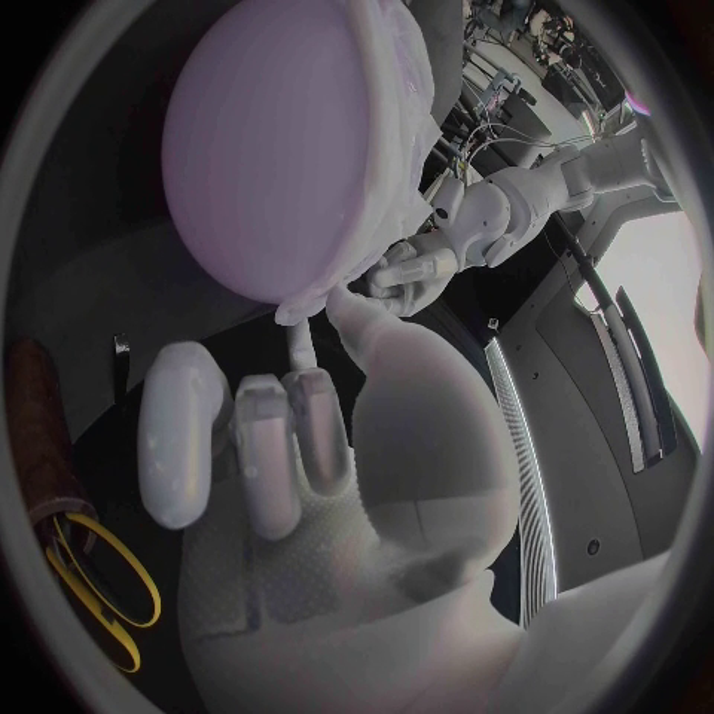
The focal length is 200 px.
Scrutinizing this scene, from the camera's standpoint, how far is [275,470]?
64 mm

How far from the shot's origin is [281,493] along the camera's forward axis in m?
0.06

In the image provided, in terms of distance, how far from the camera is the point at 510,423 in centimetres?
143.3
